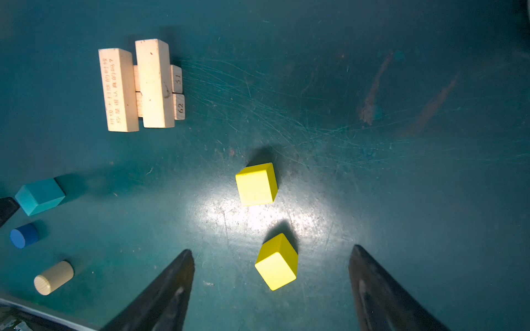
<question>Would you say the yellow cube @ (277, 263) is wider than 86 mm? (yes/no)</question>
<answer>no</answer>
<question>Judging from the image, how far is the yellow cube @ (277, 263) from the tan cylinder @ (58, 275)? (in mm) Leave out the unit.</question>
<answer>336</answer>
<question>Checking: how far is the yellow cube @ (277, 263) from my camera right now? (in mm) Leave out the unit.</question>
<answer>175</answer>
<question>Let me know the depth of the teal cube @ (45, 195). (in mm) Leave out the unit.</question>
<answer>248</answer>
